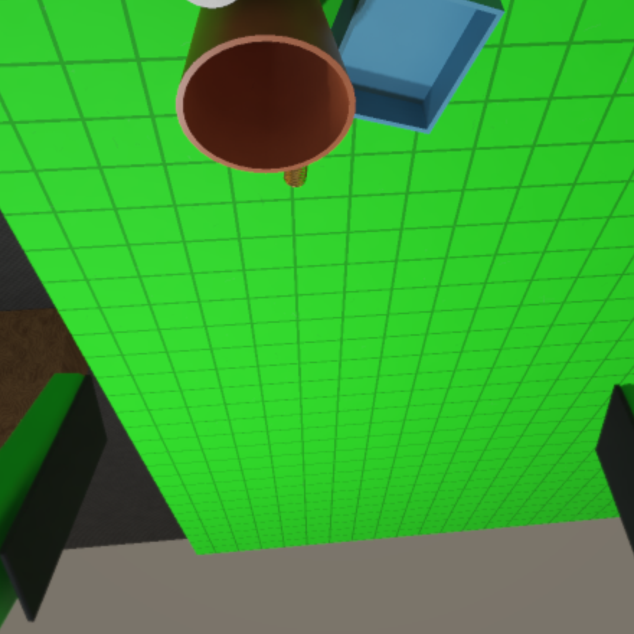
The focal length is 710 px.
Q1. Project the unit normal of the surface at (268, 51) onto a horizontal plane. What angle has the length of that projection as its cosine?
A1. 9°

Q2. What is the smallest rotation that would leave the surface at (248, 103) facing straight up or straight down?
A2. 82°

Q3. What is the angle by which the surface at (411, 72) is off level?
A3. 0°

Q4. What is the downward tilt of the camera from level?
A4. 32°

